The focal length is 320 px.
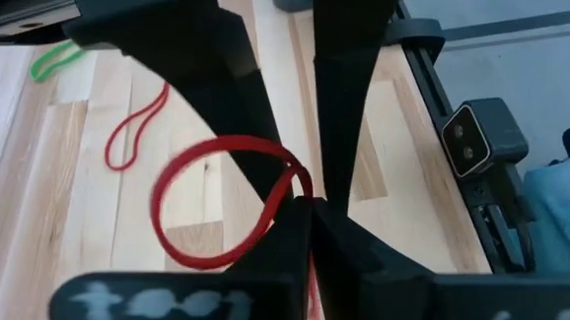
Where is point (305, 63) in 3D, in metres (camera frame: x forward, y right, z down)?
(0.315, 0.020, -0.095)

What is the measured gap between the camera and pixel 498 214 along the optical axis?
0.234m

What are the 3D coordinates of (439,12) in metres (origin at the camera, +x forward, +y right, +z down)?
(1.459, 0.711, -0.682)

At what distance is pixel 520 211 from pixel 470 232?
0.131 ft

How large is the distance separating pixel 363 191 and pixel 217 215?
11.7 centimetres

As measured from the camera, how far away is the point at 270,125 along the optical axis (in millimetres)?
103

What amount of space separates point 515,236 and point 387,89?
0.154 m

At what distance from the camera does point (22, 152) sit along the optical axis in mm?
299

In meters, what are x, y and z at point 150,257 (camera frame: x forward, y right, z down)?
(0.244, -0.103, 0.075)

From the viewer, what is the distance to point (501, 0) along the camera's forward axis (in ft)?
4.782

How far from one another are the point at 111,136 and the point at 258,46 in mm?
169

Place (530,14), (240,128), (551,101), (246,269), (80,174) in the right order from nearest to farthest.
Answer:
(246,269) → (240,128) → (80,174) → (551,101) → (530,14)

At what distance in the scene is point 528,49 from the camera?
4.322ft

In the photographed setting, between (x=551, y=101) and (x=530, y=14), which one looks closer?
(x=551, y=101)

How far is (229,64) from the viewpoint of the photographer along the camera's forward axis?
0.082 metres

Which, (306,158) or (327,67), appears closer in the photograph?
(327,67)

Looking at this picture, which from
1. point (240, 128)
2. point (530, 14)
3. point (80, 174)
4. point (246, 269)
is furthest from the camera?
point (530, 14)

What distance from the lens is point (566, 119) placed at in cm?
116.2

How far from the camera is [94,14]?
0.064 m

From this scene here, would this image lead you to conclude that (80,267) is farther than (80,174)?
No

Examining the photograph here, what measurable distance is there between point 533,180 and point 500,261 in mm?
394

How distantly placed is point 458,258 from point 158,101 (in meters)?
0.290

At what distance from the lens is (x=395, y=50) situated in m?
0.312
